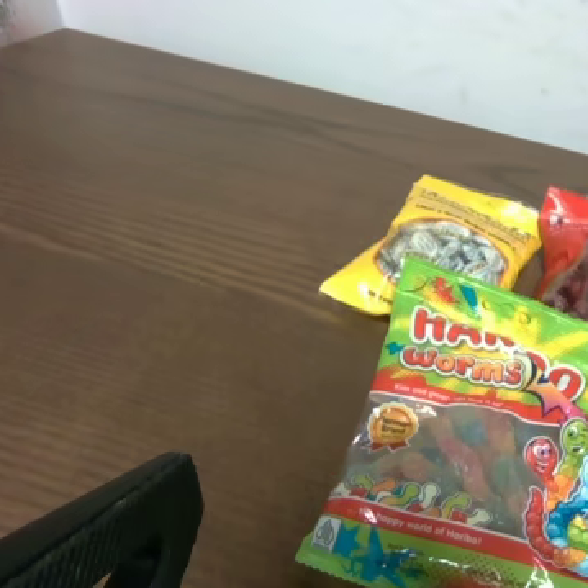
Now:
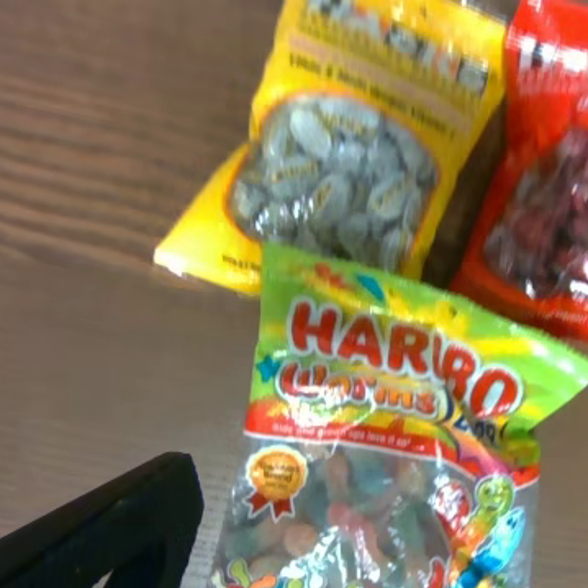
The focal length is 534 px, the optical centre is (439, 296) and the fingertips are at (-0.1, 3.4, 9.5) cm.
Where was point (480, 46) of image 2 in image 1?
[524, 220]
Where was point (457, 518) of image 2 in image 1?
[547, 470]
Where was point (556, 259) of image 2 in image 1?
out of view
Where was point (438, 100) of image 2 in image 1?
[503, 233]
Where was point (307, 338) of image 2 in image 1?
[424, 330]
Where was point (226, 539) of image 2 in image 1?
[350, 466]
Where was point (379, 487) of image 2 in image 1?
[479, 435]
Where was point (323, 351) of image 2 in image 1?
[435, 339]
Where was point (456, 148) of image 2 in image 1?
[516, 255]
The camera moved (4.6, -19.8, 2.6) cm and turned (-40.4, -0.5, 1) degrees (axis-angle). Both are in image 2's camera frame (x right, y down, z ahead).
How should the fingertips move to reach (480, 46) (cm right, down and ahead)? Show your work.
Same point in image 1: (524, 220)
Lens distortion: small
With the camera's turn undone = (524, 220) rotated by (40.4, 0.5, -1) degrees = (566, -311)
Disparity in y = -311 - 46 = -357 px
Pixels from centre = -311 - 296 = -607 px
Depth = (focal length · move down - pixels from centre · move ahead) / disparity = (534 · (-19.8) - (-607) · 2.6) / (-357) = (-10573.2 - (-1578.2)) / (-357) = -8995 / (-357) = 25.2 cm
Right of the camera = (x - centre x) · depth / focal length = (480 - 439) · 25.2 / 534 = 1.9 cm
Down from the camera = (y - centre y) · depth / focal length = (46 - 296) · 25.2 / 534 = -11.8 cm
From the fingertips = (right, down, depth) - fingertips = (1.9, -11.8, 25.2) - (-0.1, 3.4, 9.5) = (2.0, -15.2, 15.7) cm
Would the fingertips close on that exact spot? no
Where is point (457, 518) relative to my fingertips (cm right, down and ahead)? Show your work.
Same point in image 1: (547, 470)
Lens distortion: small
With the camera's turn undone = (547, 470) rotated by (40.4, 0.5, -1) degrees = (555, 74)
Disparity in y = 74 - 518 = -444 px
Pixels from centre = 74 - 296 = -222 px
Depth = (focal length · move down - pixels from centre · move ahead) / disparity = (534 · (-19.8) - (-222) · 2.6) / (-444) = (-10573.2 - (-577.2)) / (-444) = -9996 / (-444) = 22.5 cm
Right of the camera = (x - centre x) · depth / focal length = (457 - 439) · 22.5 / 534 = 0.8 cm
Down from the camera = (y - centre y) · depth / focal length = (518 - 296) · 22.5 / 534 = 9.4 cm
From the fingertips = (right, down, depth) - fingertips = (0.8, 9.4, 22.5) - (-0.1, 3.4, 9.5) = (0.9, 6.0, 13.0) cm
Would the fingertips close on that exact spot? no
